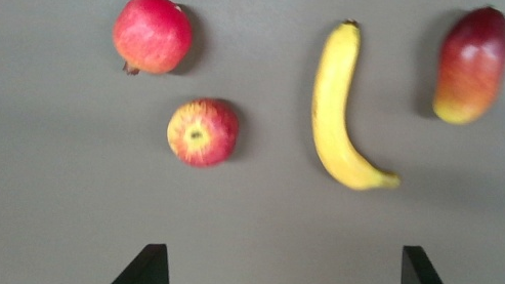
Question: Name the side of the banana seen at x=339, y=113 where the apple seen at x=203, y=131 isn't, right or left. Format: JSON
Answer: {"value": "right"}

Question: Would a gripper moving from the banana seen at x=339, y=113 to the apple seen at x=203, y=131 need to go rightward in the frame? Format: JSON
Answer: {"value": "no"}

